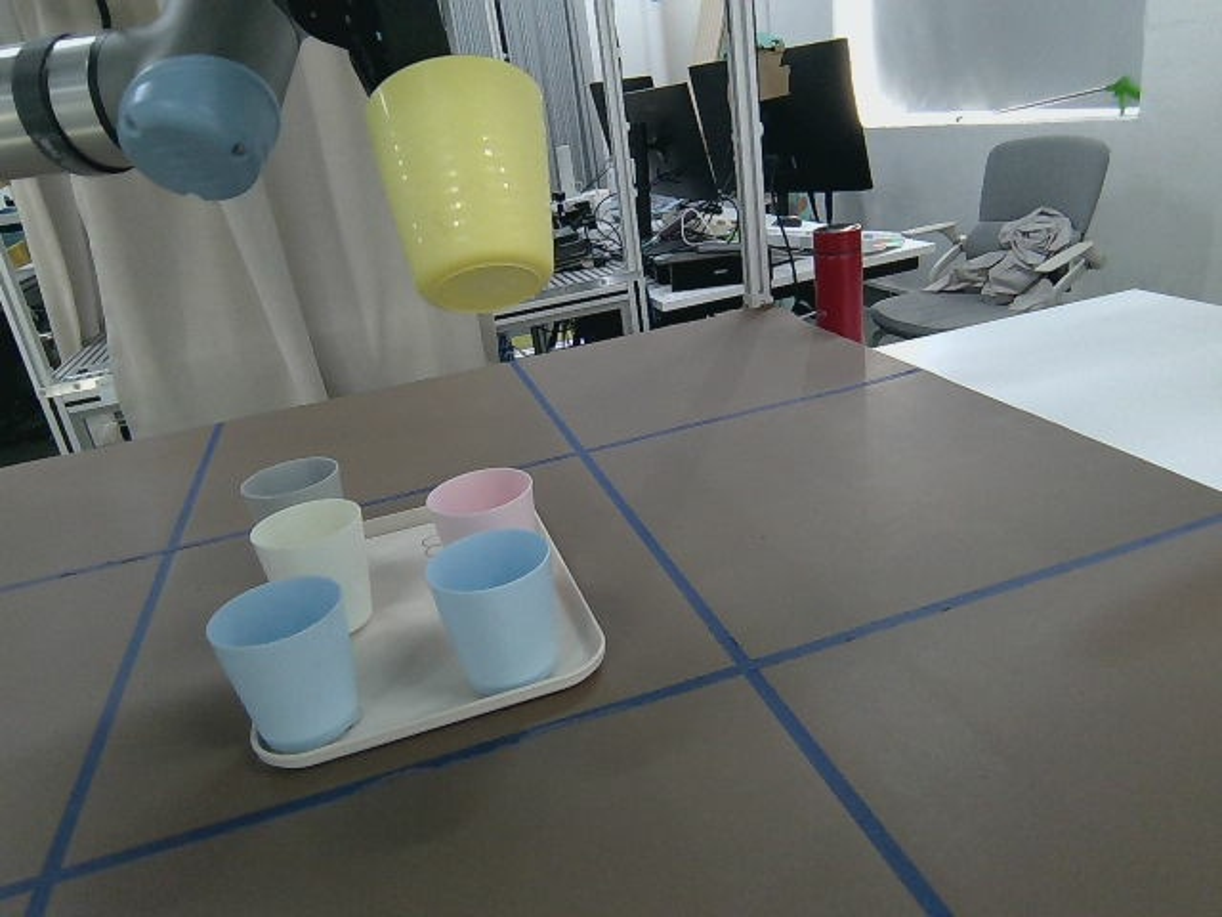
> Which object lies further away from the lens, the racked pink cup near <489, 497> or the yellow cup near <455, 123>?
The racked pink cup.
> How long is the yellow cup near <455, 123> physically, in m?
0.119m.
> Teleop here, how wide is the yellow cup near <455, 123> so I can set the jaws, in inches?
3.1in.
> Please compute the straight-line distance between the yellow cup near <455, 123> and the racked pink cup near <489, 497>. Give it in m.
0.306m.
